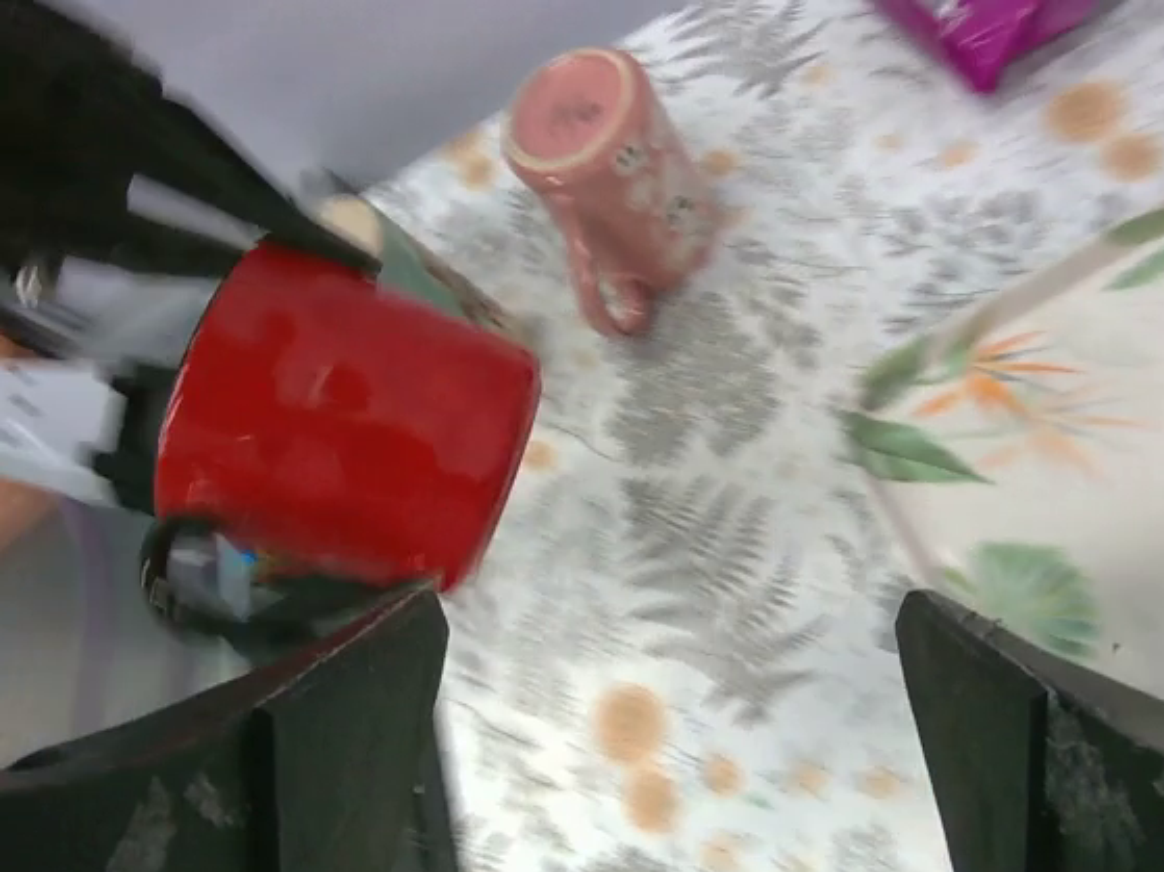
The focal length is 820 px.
**Suppose a sheet of paper hides the photo's right half. Would most of the leaf-print tray located at (1094,456) be hidden?**
yes

**Sweeping your eyes across this photo in one direction, from which side, right or left, should you start so that the salmon-pink mug located at (594,144) is seen before the red mug located at (348,425)?**
right

**Going straight to the salmon-pink mug located at (594,144) from the red mug located at (348,425), does the wrist move toward the image's left or right side?**
right

**With y growing downward, would a filter keeping objects whose y is smaller than the y of the red mug located at (348,425) keep the salmon-pink mug located at (594,144)?**
yes

**Under the rule 'ignore the red mug located at (348,425) unless it is the farther of it and the salmon-pink mug located at (594,144) from the lens', is the red mug located at (348,425) ignored?**
yes

**If the robot turned its wrist camera as little as possible so that the leaf-print tray located at (1094,456) ended up dead centre, would it turn left or right?**
right

